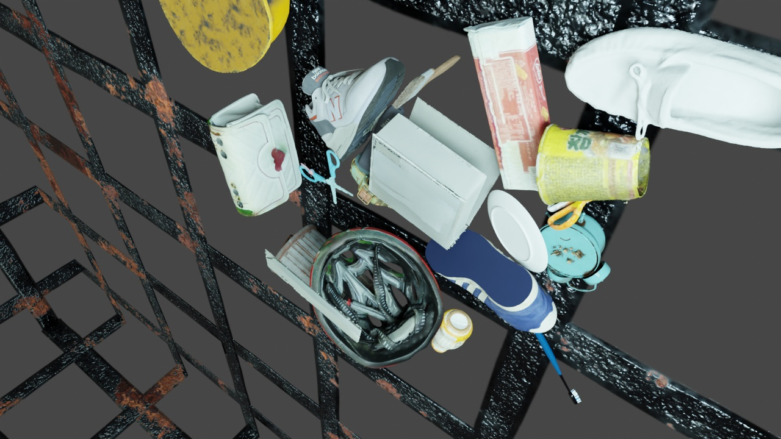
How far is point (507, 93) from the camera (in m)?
0.684
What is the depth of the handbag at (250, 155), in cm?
105.7
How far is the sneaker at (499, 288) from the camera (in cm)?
89.0
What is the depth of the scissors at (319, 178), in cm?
106.5
